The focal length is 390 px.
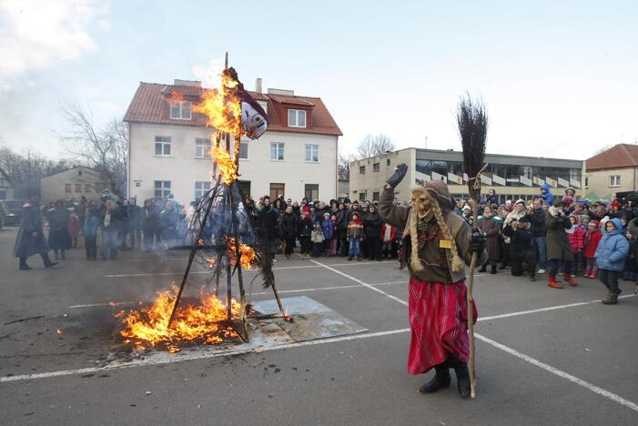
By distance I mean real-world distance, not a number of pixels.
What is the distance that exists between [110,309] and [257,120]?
12.6ft

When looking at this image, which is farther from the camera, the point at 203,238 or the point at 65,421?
the point at 203,238

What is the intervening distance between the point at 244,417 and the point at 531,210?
28.9 ft

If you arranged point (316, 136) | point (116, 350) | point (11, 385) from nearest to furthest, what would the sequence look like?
point (11, 385) → point (116, 350) → point (316, 136)

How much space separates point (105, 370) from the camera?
13.3 feet

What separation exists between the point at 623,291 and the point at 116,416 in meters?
9.50

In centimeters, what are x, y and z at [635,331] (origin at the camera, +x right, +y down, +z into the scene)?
(445, 167, 548)

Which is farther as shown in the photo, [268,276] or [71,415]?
[268,276]

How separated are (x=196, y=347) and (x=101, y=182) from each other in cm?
4429

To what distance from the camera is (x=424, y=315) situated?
3.61 metres

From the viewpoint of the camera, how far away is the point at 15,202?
82.6 feet

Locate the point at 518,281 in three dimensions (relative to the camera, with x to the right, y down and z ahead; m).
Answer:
(4.59, 1.58, 8.99)

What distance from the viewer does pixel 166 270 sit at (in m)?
9.84

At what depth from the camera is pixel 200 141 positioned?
6875 millimetres

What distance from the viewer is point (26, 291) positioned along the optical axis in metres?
7.54

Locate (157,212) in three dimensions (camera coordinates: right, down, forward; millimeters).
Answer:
(-5479, -15, 13281)

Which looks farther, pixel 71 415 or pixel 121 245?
pixel 121 245

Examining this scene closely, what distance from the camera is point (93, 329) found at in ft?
17.4

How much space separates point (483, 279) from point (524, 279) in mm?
980

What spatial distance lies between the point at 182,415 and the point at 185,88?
15.3 ft

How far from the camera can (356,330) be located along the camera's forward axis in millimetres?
5363

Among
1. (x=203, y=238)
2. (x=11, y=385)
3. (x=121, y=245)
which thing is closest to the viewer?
(x=11, y=385)

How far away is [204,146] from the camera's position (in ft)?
22.0
